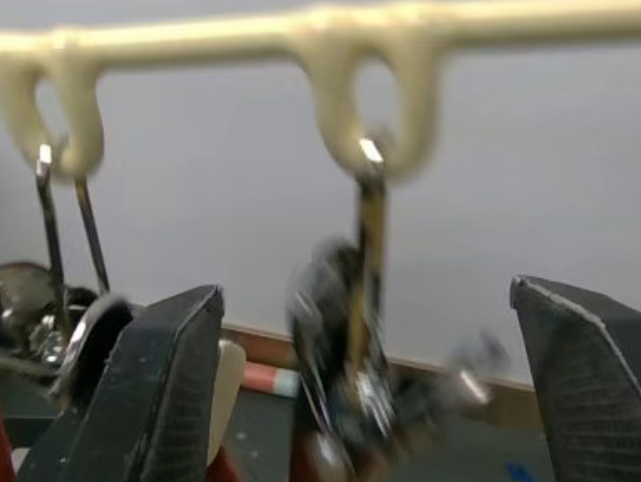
> Where along the depth axis is the point at (553, 352), counting from the camera?
1: 2.1 inches
2: 3.6 inches
3: 0.7 inches
4: 1.2 inches
2
> Which is the more distant of the point at (161, 330) and the point at (337, 25)?
1: the point at (337, 25)
2: the point at (161, 330)
1
> If you measured from the camera, how much farther would the point at (559, 358) be than the point at (71, 467)?
1: 1.0 inches
2: 2.0 inches
1
> Quick one: depth of the point at (626, 365)?
1: 9.2 inches
2: 2.9 inches
3: 6.2 inches
4: 4.2 inches
2
> Let me know the depth of the point at (144, 369).
1: 6.3 inches
2: 4.3 inches
3: 2.9 inches
3
